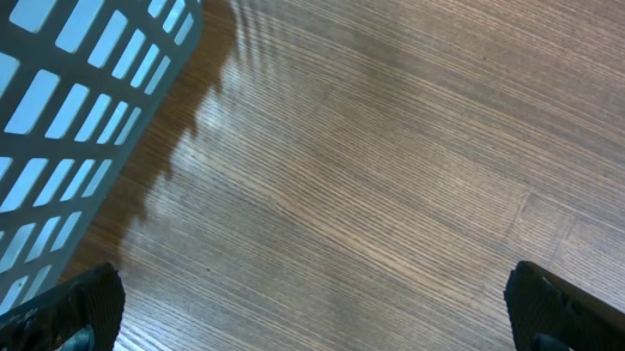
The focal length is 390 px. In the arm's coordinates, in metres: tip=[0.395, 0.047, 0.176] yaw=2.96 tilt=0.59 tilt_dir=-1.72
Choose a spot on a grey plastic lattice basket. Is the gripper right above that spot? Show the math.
Grey plastic lattice basket: at (41, 86)
Where the gripper would land: (319, 227)
Error right in the image: about -0.105 m
Error up in the image: about 0.060 m
Image right, in the arm's axes = (cos(yaw), sin(yaw)) = (cos(2.96), sin(2.96)) = (-0.984, 0.181)
Image up, in the arm's axes = (-sin(yaw), cos(yaw)) = (-0.181, -0.984)
Move = error right * image right + error up * image up = -0.105 * (-0.984, 0.181) + 0.060 * (-0.181, -0.984) = (0.092, -0.078) m
Target = tip + move = (0.395, 0.047) + (0.092, -0.078) = (0.487, -0.031) m
Distance to move = sqrt(0.092^2 + (-0.078)^2) = 0.121 m
Lined up (within 0.02 m)? 0.121 >= 0.02, so no
